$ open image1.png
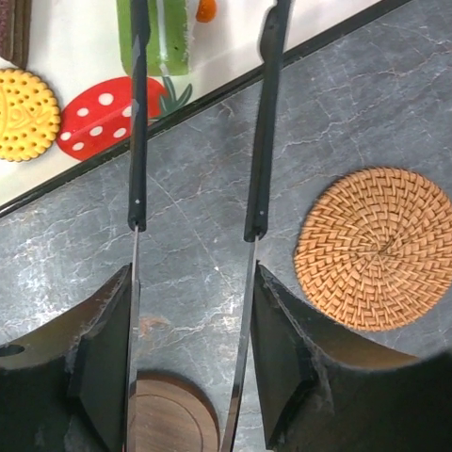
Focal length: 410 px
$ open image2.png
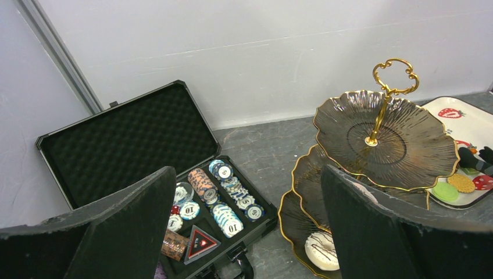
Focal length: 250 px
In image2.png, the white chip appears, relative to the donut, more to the left.
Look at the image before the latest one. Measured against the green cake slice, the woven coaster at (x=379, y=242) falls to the right in the image.
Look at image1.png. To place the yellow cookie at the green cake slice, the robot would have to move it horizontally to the right in the image.
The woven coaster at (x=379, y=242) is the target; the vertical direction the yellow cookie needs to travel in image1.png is down.
